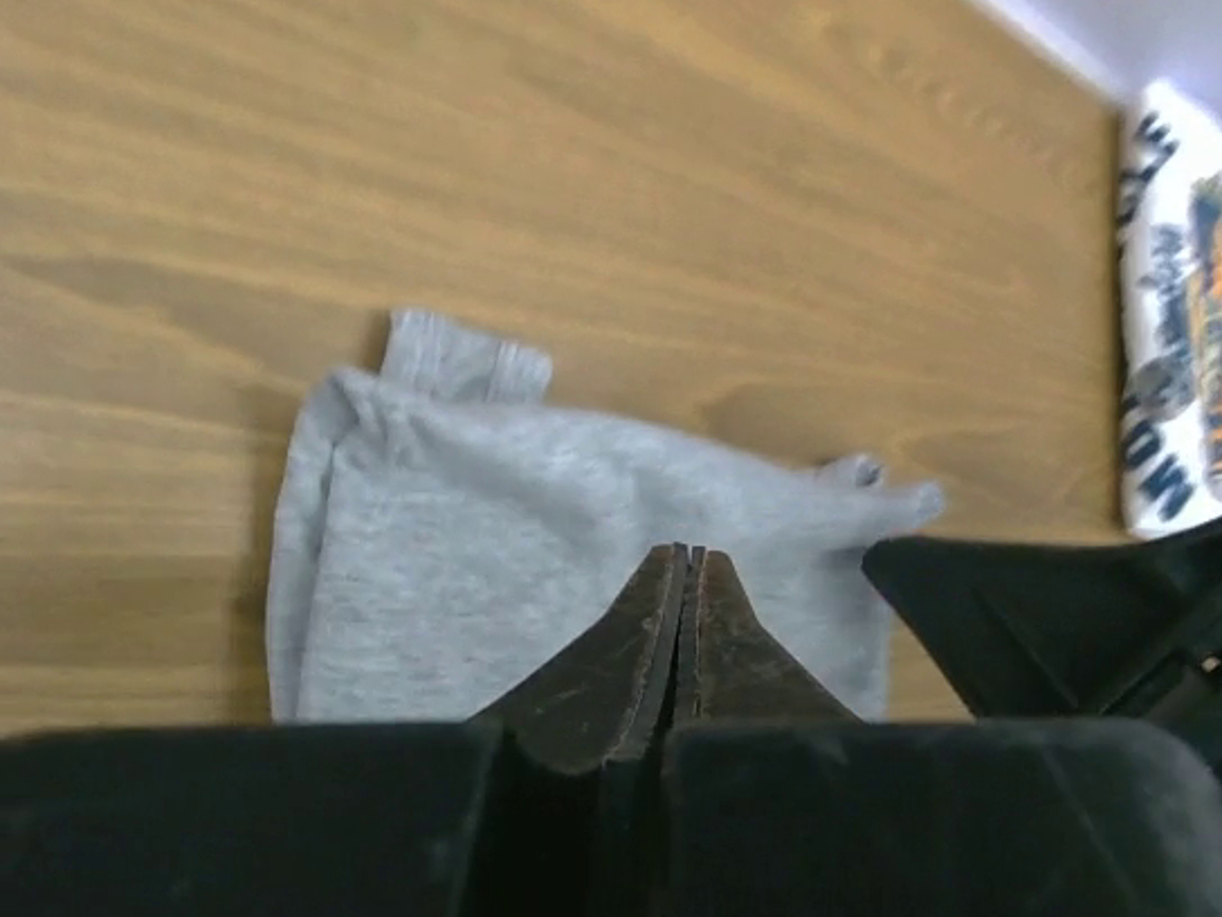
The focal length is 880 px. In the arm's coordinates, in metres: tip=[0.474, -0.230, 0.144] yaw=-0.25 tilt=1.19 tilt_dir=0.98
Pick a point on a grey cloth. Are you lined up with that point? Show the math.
Grey cloth: pixel (461, 522)
Where the gripper would land, going straight down: (432, 588)
Error right in the picture ≈ 0.006 m
Error up in the picture ≈ 0.018 m
Picture right, in the arm's axes = (cos(yaw), sin(yaw)) = (cos(-0.25), sin(-0.25)) = (0.969, -0.247)
Picture up, in the arm's axes = (-sin(yaw), cos(yaw)) = (0.247, 0.969)
Move = error right × picture right + error up × picture up = 0.006 × (0.969, -0.247) + 0.018 × (0.247, 0.969) = (0.010, 0.016) m
Goal = tip + move = (0.474, -0.230) + (0.010, 0.016) = (0.484, -0.214) m
Distance to move = √(0.010² + 0.016²) = 0.019 m
Lined up (within 0.02 m)? 0.019 < 0.02, so yes
